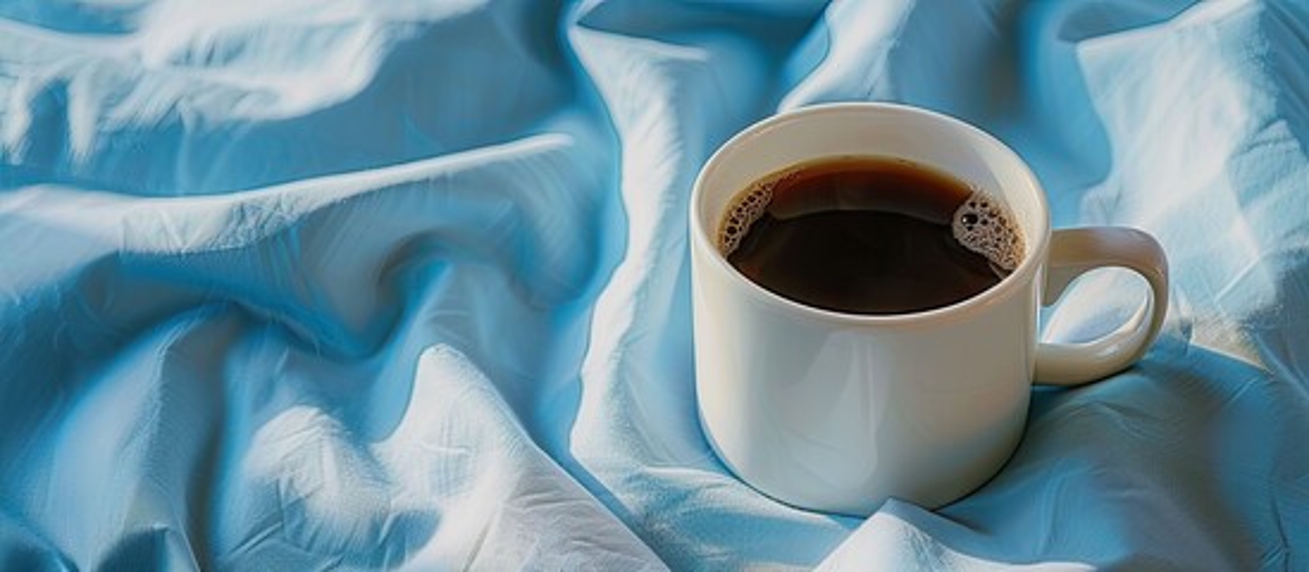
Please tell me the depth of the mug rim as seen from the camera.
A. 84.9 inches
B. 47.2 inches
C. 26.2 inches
C
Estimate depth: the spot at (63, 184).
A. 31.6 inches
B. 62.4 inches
A
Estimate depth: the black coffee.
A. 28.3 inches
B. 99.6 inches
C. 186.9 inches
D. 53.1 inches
A
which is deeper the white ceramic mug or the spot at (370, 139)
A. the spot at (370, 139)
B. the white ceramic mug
A
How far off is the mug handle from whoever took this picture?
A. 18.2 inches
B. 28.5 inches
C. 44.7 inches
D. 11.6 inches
B
